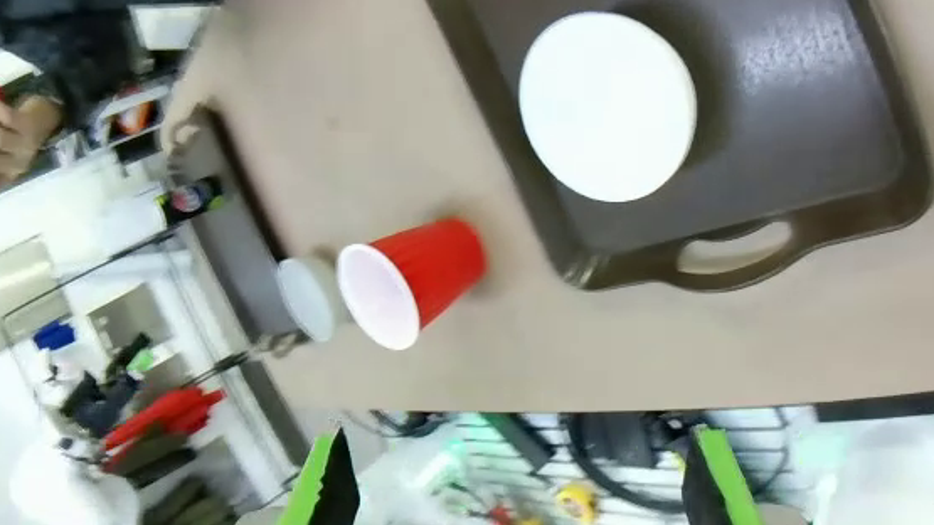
Measure the width of the red cup at column 399, row 280 from the image. [cm] Answer in a sentence.
The true width of the red cup at column 399, row 280 is 8.2 centimeters.
distance from camera to the red cup at column 399, row 280 in cm? Answer in a sentence.
The range from the camera to the red cup at column 399, row 280 is 47.4 centimeters.
How big is the red cup at column 399, row 280 along its longest side in cm? Answer in a sentence.
In real life, the red cup at column 399, row 280 is about 13.1 centimeters long.
